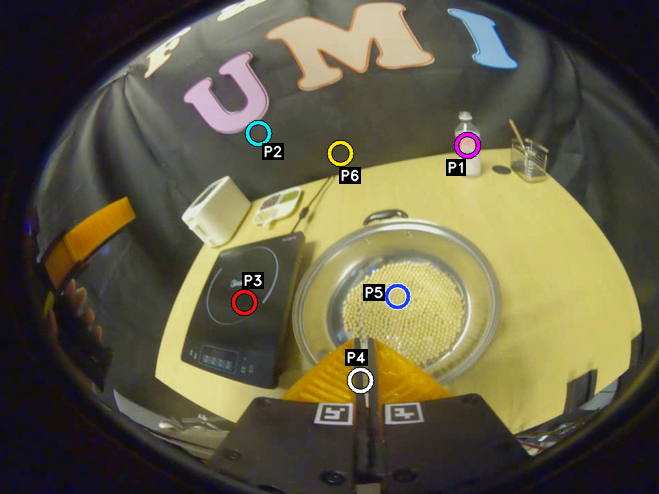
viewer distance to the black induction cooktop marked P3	36.4 cm
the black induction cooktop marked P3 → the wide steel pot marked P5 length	26.3 cm
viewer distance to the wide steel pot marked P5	29.8 cm
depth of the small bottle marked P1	38.2 cm
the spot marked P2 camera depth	58.4 cm
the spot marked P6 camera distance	62.3 cm
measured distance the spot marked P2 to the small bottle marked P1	59.4 cm
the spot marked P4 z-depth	8.8 cm
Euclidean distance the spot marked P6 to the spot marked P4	66.8 cm
